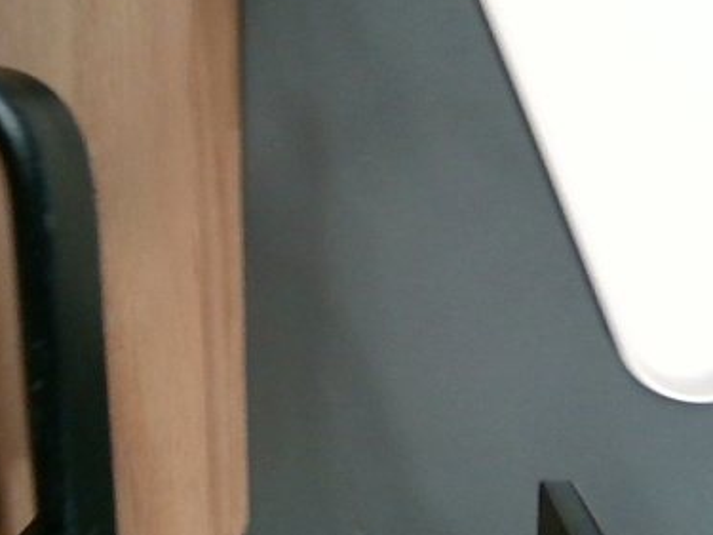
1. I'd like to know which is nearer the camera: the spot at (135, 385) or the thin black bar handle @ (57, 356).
thin black bar handle @ (57, 356)
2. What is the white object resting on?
A dark grey surface.
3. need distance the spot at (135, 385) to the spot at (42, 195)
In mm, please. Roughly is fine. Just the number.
88
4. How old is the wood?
I can't tell its age from the photo.
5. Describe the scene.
A plain dark grey surface fills the middle of the view, with a white, round-cornered object at the upper right. Along the left is a strip of light brown wood with a curved black bar in front of it. A small dark tip pokes in at the bottom edge, probably part of the gripper.
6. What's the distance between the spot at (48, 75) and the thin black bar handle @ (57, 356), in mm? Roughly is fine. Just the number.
74
